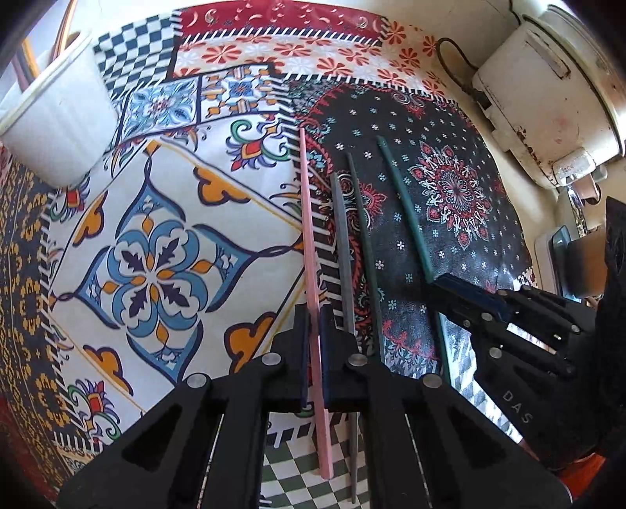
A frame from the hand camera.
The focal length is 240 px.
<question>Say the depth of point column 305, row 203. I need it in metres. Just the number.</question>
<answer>0.143</answer>
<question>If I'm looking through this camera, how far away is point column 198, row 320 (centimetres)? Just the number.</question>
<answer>11.3</answer>
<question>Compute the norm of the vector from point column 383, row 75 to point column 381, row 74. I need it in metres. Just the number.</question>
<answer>0.003</answer>
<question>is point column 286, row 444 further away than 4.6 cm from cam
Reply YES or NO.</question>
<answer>YES</answer>
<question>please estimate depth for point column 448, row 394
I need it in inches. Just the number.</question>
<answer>2.3</answer>
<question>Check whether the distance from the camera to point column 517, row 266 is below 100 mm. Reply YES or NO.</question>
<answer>NO</answer>
